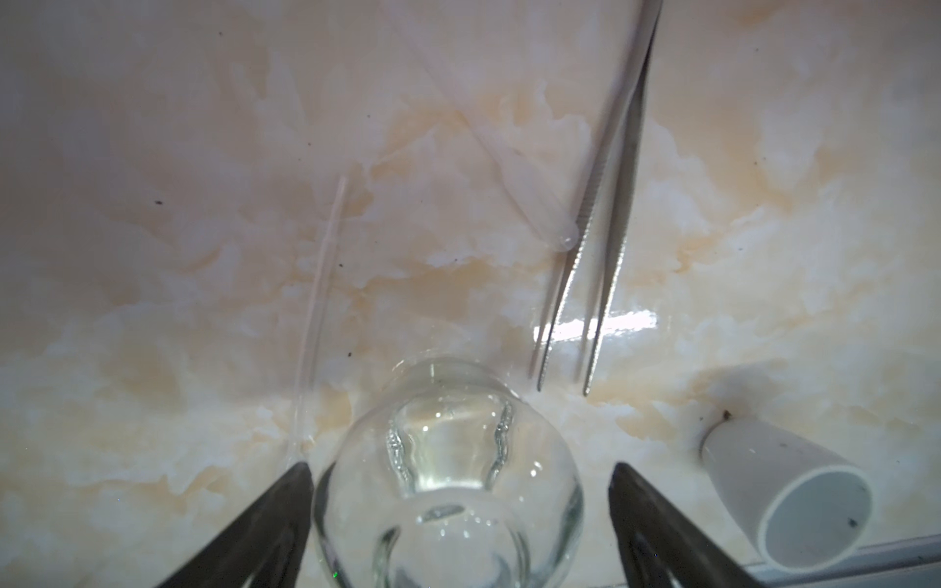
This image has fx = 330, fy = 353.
> Estimate how far from the lens the metal tweezers located at (625, 115) is.
[A] 1178 mm
[B] 246 mm
[C] 538 mm
[D] 112 mm
D
> To get the tool pointing straight at the metal tweezers located at (625, 115), which way do I go and by how much?
[A] 59 mm right, then 88 mm down
[B] 59 mm left, then 88 mm down
[C] 59 mm left, then 88 mm up
[D] 59 mm right, then 88 mm up
D
